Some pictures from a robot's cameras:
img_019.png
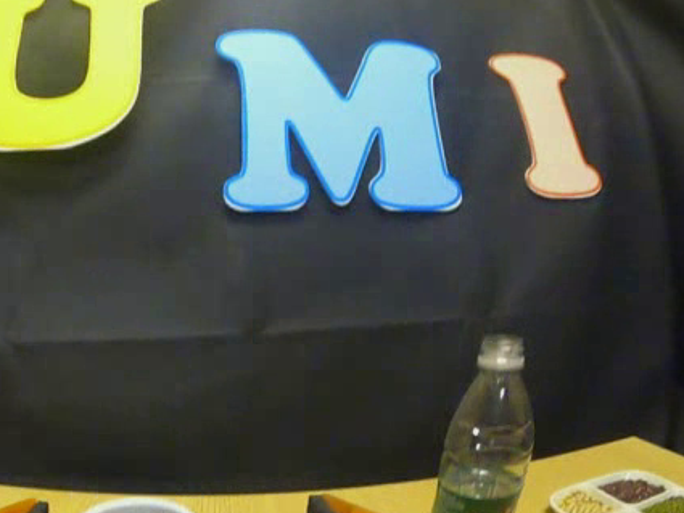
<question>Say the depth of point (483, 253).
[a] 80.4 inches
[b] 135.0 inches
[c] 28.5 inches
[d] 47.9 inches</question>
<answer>[c]</answer>
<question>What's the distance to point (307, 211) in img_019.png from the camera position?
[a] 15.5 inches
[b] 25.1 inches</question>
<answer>[b]</answer>
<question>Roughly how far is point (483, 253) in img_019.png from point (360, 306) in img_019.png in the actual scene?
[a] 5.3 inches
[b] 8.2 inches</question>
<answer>[b]</answer>
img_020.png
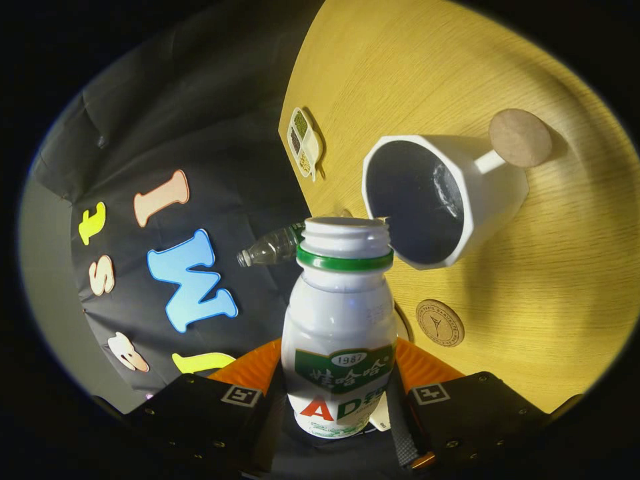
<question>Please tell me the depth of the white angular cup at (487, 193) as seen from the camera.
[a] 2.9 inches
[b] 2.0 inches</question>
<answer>[a]</answer>
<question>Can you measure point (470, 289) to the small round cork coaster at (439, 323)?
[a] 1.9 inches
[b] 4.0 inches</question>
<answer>[b]</answer>
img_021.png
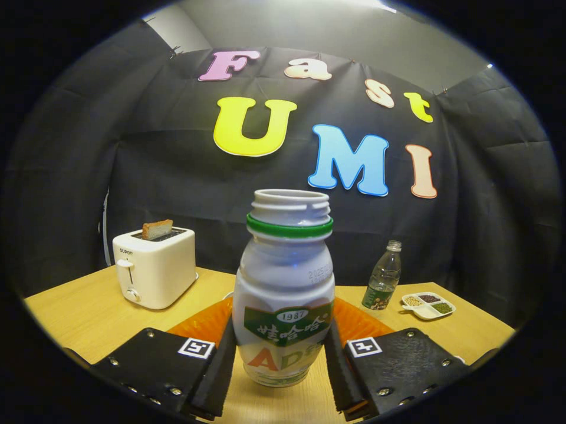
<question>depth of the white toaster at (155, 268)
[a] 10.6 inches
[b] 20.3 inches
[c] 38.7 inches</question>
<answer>[a]</answer>
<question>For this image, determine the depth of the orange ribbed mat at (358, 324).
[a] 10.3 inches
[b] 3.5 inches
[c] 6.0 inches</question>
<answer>[b]</answer>
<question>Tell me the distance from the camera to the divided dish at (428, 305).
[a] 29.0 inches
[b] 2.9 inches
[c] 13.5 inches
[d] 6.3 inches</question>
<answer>[c]</answer>
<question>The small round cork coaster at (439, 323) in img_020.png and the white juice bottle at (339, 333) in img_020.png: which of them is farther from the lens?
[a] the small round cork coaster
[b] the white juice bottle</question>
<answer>[a]</answer>
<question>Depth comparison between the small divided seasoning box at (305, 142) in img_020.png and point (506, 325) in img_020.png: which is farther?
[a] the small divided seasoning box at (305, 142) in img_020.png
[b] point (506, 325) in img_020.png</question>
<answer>[a]</answer>
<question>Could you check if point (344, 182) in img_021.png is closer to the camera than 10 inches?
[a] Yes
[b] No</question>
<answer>[b]</answer>
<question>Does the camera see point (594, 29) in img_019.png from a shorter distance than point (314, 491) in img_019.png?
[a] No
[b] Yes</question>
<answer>[a]</answer>
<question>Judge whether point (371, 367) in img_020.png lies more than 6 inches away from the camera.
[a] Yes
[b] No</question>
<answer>[b]</answer>
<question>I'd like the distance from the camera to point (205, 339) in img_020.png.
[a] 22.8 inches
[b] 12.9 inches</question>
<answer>[a]</answer>
